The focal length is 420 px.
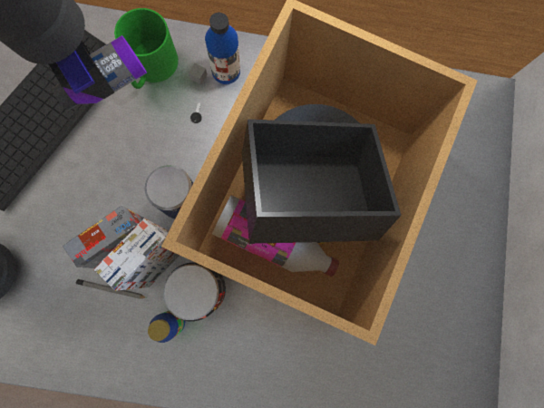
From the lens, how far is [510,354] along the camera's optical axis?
2.356 ft

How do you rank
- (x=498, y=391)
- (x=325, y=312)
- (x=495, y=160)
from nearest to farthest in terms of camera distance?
(x=325, y=312)
(x=498, y=391)
(x=495, y=160)

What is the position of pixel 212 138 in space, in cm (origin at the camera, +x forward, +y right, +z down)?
(79.6, -11.3, -12.5)

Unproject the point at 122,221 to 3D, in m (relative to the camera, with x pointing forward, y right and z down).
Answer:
(0.599, -0.212, 0.025)

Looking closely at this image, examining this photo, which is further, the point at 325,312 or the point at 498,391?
the point at 498,391

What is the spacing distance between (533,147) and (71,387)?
908mm

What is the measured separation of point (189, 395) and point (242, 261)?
0.242m

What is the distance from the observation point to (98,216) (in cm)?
76.2

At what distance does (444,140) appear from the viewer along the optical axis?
1.903 feet

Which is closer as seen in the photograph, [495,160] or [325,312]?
[325,312]

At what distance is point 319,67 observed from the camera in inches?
28.57

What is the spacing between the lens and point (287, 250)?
2.077ft

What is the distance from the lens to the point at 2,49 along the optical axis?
2.657 feet

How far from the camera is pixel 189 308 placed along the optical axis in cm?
62.7

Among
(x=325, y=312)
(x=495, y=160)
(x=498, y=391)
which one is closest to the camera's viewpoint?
(x=325, y=312)

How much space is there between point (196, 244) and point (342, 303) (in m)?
0.279

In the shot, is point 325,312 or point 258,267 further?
point 258,267

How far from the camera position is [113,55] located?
48.4cm

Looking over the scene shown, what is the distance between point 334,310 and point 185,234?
12.59 inches

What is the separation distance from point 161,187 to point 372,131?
33.6 cm

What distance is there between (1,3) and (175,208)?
1.273 feet

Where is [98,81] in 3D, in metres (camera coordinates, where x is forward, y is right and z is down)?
(0.442, -0.183, -0.129)

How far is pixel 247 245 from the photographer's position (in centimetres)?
63.7
